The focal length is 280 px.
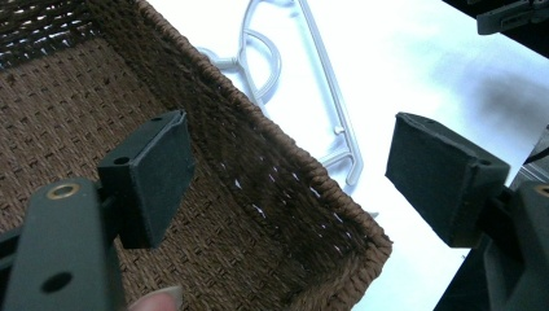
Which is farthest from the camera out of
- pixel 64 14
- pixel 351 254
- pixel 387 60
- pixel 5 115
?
pixel 387 60

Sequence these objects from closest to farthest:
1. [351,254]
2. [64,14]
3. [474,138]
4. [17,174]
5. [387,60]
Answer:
[351,254], [17,174], [64,14], [474,138], [387,60]

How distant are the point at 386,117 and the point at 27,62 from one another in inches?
15.72

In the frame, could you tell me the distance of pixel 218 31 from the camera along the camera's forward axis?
0.37 metres

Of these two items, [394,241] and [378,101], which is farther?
[378,101]

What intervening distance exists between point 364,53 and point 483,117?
0.18 meters

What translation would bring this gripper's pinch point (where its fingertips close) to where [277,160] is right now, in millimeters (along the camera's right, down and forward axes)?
(-3, 7, 53)

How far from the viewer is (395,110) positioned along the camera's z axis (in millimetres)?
343

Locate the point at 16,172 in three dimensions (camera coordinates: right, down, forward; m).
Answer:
(-0.218, 0.015, 0.236)

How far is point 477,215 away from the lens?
7.8 centimetres

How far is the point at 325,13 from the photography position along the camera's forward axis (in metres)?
0.43

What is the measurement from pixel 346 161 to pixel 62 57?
0.33m

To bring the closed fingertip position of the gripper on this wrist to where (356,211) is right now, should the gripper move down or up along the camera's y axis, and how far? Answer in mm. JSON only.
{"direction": "down", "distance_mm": 31}

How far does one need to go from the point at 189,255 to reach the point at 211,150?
0.298 feet

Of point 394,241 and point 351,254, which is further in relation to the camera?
point 394,241

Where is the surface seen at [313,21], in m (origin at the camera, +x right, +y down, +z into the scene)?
(0.058, -0.199, 0.415)

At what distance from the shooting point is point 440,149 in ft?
0.28

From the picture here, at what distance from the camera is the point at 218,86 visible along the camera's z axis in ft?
0.56

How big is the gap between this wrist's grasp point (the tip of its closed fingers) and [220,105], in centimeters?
8.9

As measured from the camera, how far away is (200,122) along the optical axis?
238 millimetres

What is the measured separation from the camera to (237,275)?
0.22 m

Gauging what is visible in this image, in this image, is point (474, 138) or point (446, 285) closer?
point (446, 285)

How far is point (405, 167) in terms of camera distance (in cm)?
10.0

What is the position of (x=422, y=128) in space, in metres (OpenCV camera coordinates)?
(0.049, -0.009, 0.092)

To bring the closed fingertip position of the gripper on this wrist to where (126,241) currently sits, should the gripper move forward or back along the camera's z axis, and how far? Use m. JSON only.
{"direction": "back", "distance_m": 0.028}

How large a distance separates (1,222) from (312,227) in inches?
9.31
